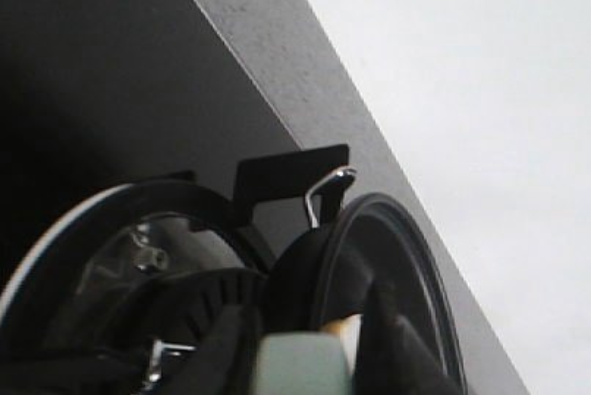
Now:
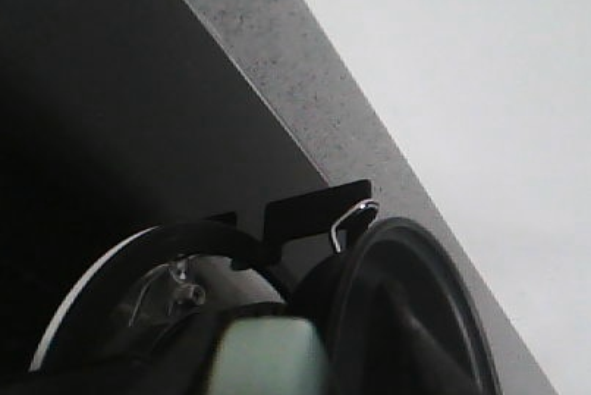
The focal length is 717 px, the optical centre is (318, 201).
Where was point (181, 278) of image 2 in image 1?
[143, 241]
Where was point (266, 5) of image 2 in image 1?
out of view
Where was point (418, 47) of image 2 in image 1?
[390, 0]
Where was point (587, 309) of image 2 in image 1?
[536, 265]
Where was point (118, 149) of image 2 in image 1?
[78, 101]
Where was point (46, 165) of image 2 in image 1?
[2, 118]
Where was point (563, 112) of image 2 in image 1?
[530, 74]
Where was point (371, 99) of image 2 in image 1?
[339, 49]
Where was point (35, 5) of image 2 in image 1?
out of view
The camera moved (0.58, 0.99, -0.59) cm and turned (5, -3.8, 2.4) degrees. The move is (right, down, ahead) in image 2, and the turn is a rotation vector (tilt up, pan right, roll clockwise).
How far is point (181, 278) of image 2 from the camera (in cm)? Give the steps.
Match in image 1: (143, 241)
Lens distortion: small
With the camera's turn undone = (143, 241) rotated by (-5, 3.8, -2.4) degrees = (194, 310)
Parallax in y = 310 - 278 = 32 px
Pixels from centre = 310 - 201 = 109 px
Depth = (focal length * move down - pixels from centre * move ahead) / parallax = (717 * 0.99 - 109 * (-0.59)) / 32 = (709.83 - (-64.31)) / 32 = 774.14 / 32 = 24.2 cm
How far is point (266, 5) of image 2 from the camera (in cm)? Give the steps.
Match in image 1: out of view, so can't triangulate
Estimated depth ≈ 38.3 cm
